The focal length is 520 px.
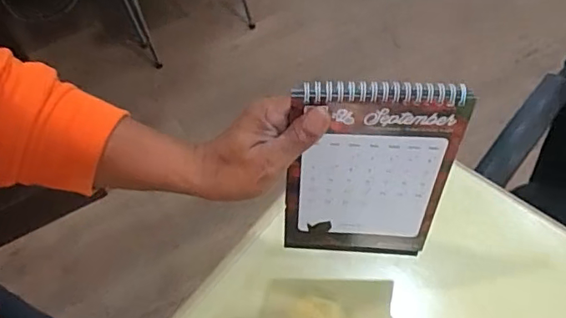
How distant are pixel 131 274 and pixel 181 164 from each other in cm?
119.5

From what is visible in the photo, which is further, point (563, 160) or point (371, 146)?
point (563, 160)

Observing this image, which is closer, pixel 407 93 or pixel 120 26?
pixel 407 93

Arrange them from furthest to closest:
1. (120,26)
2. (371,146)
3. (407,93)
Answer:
1. (120,26)
2. (371,146)
3. (407,93)

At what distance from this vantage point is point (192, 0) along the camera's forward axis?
7.214ft

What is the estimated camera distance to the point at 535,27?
2.05 meters

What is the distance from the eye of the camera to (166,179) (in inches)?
17.02

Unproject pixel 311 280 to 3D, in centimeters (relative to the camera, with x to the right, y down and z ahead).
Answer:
(3.5, 14.6, 63.4)

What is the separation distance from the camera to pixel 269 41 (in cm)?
215.2

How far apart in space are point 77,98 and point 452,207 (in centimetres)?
47.7

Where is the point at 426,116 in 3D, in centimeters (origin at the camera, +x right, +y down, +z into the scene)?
(11.1, -3.3, 40.2)

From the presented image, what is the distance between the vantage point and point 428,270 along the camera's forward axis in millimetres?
630

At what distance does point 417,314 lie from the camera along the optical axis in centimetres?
61.6

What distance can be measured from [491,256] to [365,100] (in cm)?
34.7

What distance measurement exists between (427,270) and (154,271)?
106.3 cm

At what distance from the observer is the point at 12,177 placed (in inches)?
17.07

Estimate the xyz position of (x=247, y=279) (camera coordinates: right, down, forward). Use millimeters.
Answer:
(-42, 143, 628)

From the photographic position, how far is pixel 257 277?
62.8cm

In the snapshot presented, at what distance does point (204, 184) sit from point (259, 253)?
237mm

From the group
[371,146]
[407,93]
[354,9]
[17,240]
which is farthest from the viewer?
[354,9]

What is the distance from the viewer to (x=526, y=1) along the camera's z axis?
7.467ft

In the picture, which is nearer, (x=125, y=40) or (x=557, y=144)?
(x=557, y=144)

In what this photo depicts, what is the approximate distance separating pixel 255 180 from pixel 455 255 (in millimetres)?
340
